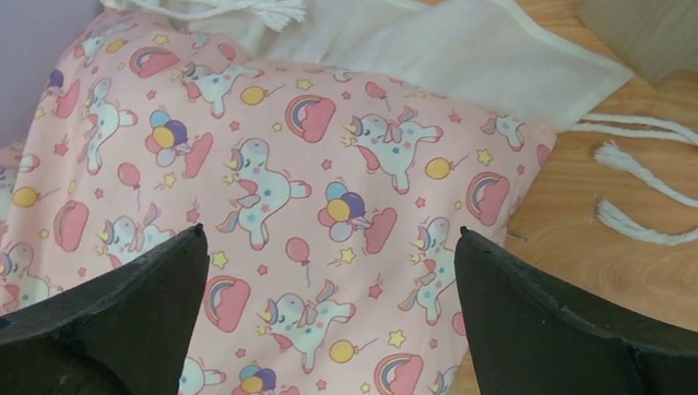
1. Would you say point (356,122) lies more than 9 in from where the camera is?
Yes
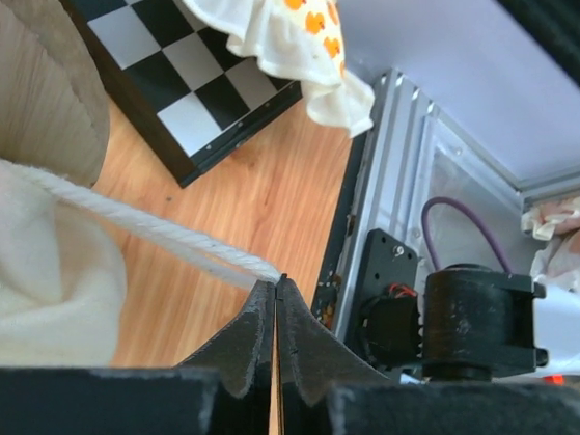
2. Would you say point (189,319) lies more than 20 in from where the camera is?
No
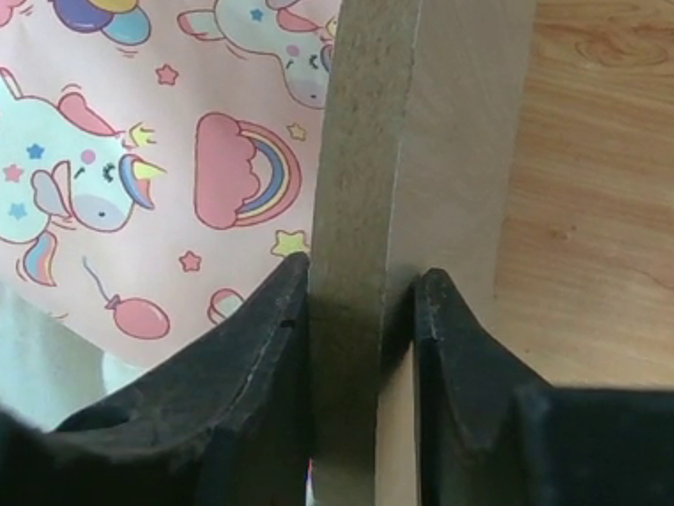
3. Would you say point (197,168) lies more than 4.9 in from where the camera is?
Yes
